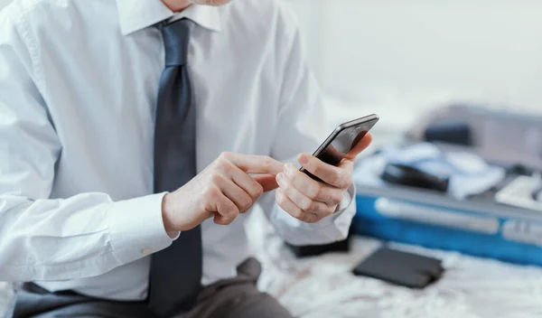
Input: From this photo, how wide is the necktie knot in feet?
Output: 0.1
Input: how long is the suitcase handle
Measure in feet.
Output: 0.7
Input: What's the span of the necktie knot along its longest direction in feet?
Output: 0.2
